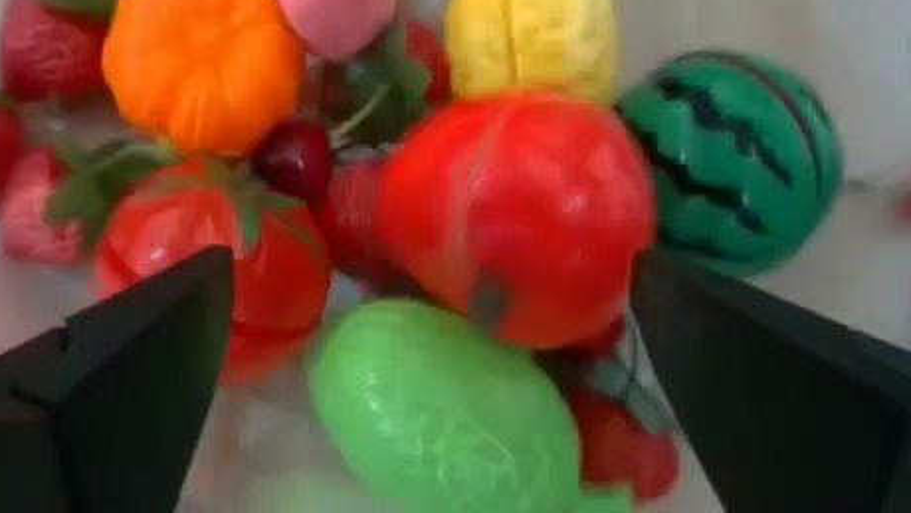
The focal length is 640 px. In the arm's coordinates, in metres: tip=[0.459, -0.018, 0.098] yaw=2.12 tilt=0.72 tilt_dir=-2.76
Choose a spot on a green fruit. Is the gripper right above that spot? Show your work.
Green fruit: pixel (430, 407)
Spot straight below the gripper: (400, 304)
Error right in the picture ≈ 0.005 m
Error up in the picture ≈ -0.022 m
Picture right, in the arm's axes = (cos(yaw), sin(yaw)) = (cos(2.12), sin(2.12)) = (-0.522, 0.853)
Picture up, in the arm's axes = (-sin(yaw), cos(yaw)) = (-0.853, -0.522)
Move = error right * picture right + error up * picture up = 0.005 * (-0.522, 0.853) + (-0.022) * (-0.853, -0.522) = (0.016, 0.016) m
Target = tip + move = (0.459, -0.018) + (0.016, 0.016) = (0.475, -0.002) m
Length of the move = sqrt(0.016^2 + 0.016^2) = 0.023 m
Lined up (within 0.02 m)? 0.023 >= 0.02, so no
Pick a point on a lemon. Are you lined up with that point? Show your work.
Lemon: pixel (533, 24)
Spot straight below the gripper: (400, 304)
Error right in the picture ≈ 0.034 m
Error up in the picture ≈ 0.069 m
Picture right, in the arm's axes = (cos(yaw), sin(yaw)) = (cos(2.12), sin(2.12)) = (-0.522, 0.853)
Picture up, in the arm's axes = (-sin(yaw), cos(yaw)) = (-0.853, -0.522)
Move = error right * picture right + error up * picture up = 0.034 * (-0.522, 0.853) + 0.069 * (-0.853, -0.522) = (-0.077, -0.007) m
Target = tip + move = (0.459, -0.018) + (-0.077, -0.007) = (0.382, -0.025) m
Length of the move = sqrt((-0.077)^2 + (-0.007)^2) = 0.077 m
Lined up (within 0.02 m)? 0.077 >= 0.02, so no
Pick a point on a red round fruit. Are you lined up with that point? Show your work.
Red round fruit: pixel (519, 214)
Spot straight below the gripper: (400, 304)
Error right in the picture ≈ 0.019 m
Error up in the picture ≈ 0.013 m
Picture right, in the arm's axes = (cos(yaw), sin(yaw)) = (cos(2.12), sin(2.12)) = (-0.522, 0.853)
Picture up, in the arm's axes = (-sin(yaw), cos(yaw)) = (-0.853, -0.522)
Move = error right * picture right + error up * picture up = 0.019 * (-0.522, 0.853) + 0.013 * (-0.853, -0.522) = (-0.021, 0.009) m
Target = tip + move = (0.459, -0.018) + (-0.021, 0.009) = (0.438, -0.009) m
Length of the move = sqrt((-0.021)^2 + 0.009^2) = 0.023 m
Lined up (within 0.02 m)? 0.023 >= 0.02, so no
